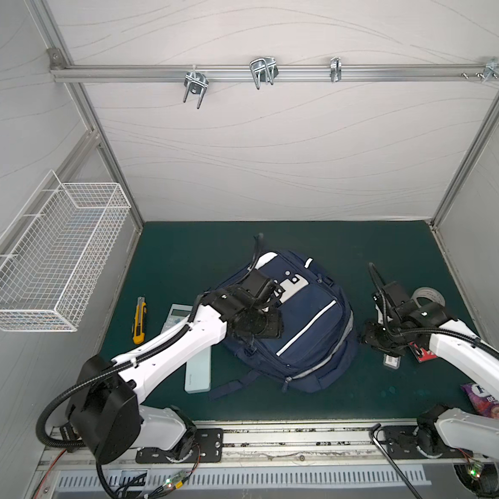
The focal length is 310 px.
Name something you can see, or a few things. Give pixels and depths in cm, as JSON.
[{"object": "white wire basket", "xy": [74, 228], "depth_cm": 78.0}, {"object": "green mat", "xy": [158, 246], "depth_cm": 120.2}, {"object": "mint green pencil case", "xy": [198, 375], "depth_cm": 83.9}]
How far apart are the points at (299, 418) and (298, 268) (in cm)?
43.9
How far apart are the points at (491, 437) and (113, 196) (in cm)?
90.0
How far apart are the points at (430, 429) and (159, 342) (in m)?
0.591
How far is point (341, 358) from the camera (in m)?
0.832
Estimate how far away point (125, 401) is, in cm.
39.7
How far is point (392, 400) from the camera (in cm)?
83.6
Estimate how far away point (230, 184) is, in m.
1.124
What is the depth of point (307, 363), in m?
0.827
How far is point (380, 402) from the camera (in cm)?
83.3
